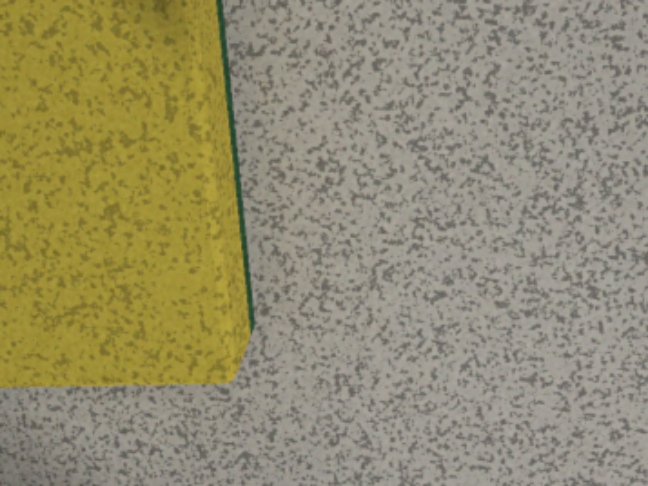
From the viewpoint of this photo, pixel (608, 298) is 20.8 centimeters away.
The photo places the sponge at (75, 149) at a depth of 17.5 centimeters.
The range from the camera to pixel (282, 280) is 21.4 centimeters.
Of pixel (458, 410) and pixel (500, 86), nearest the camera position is pixel (500, 86).
